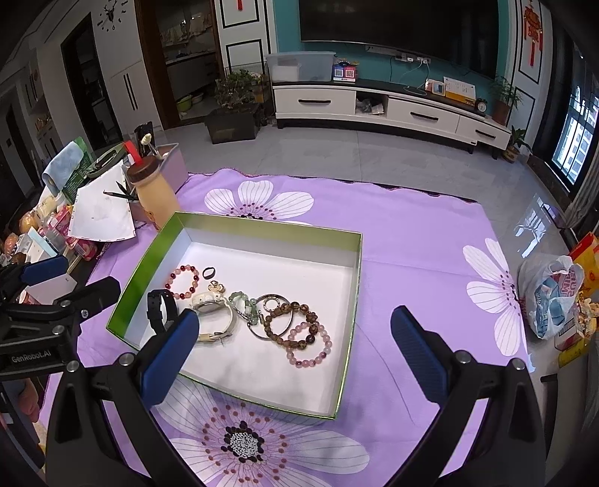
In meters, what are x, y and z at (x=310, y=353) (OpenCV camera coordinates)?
(0.016, 0.129, 0.249)

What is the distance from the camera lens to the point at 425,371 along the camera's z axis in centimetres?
7.0

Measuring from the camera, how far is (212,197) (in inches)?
17.76

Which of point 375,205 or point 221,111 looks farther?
point 221,111

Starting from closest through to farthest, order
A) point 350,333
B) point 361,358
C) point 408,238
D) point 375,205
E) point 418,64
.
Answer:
1. point 350,333
2. point 361,358
3. point 408,238
4. point 375,205
5. point 418,64

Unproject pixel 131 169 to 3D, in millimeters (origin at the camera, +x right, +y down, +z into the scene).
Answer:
(-284, -127, 309)

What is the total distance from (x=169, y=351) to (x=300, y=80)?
1794 mm

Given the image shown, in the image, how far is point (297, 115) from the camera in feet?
5.167

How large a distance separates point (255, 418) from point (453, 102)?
2120 mm

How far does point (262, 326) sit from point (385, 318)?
158 mm

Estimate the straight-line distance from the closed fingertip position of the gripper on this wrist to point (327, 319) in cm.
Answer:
16.3

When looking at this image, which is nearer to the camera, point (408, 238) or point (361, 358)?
point (361, 358)

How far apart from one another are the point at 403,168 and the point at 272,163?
841 mm

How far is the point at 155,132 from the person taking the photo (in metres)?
2.146

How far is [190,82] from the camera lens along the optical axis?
2424mm

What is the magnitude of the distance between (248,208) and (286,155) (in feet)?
3.715

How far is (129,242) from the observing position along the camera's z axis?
1.262ft

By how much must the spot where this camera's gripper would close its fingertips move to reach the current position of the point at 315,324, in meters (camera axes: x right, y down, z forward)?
(0.022, 0.061, 0.137)

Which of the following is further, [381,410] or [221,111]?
[221,111]

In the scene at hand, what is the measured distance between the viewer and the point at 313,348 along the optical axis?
0.254 metres

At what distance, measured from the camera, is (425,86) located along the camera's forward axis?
4.470ft

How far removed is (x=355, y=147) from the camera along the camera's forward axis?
4.800ft

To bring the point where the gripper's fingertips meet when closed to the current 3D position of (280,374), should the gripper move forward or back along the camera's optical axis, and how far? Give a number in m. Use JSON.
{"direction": "forward", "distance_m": 0.106}

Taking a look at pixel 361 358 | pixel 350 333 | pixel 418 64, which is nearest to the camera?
pixel 350 333

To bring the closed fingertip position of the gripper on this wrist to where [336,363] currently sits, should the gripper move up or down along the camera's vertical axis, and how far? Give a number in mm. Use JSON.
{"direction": "down", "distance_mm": 102}

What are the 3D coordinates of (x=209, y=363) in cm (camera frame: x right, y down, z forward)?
(-10.7, 14.9, 24.4)

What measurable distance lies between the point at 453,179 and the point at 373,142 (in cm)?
64.3
